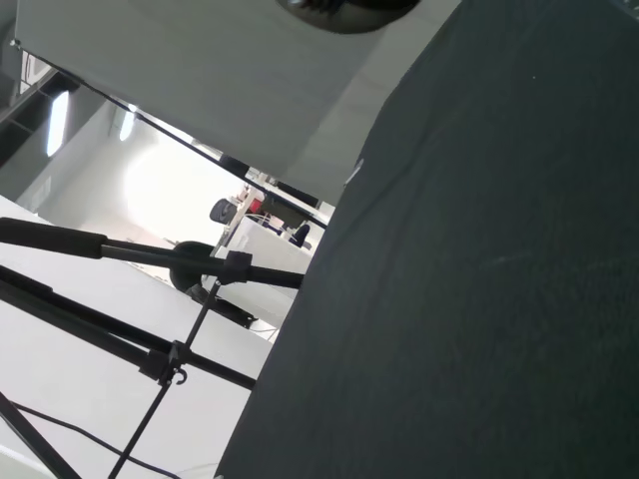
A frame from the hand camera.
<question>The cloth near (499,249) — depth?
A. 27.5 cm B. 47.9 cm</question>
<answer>A</answer>
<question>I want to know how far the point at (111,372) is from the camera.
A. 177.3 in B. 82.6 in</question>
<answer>B</answer>
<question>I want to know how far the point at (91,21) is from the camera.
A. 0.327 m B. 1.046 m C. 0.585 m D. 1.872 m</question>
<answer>D</answer>
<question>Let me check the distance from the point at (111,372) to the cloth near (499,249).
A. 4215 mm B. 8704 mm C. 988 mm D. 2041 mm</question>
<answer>D</answer>
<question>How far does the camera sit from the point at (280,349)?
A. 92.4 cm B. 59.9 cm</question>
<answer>B</answer>
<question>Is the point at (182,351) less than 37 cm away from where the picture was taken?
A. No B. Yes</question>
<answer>A</answer>
